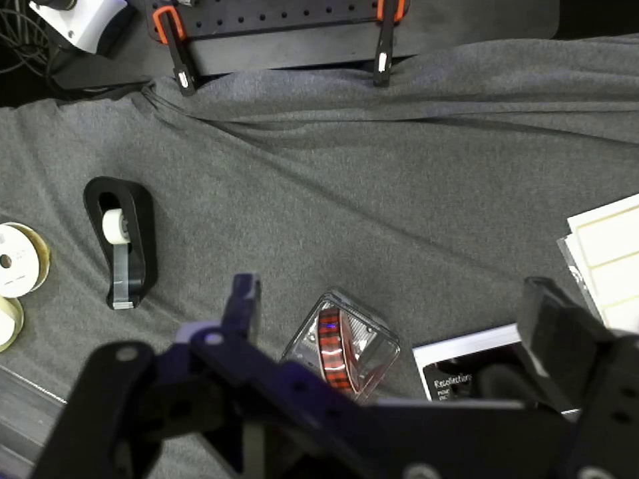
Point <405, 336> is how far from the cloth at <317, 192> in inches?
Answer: 8.4 inches.
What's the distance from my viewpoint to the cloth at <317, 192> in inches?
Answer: 23.7 inches.
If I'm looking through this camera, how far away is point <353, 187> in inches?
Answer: 23.5 inches.
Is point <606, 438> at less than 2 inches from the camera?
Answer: Nope.
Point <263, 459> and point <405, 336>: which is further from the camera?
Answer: Point <405, 336>.
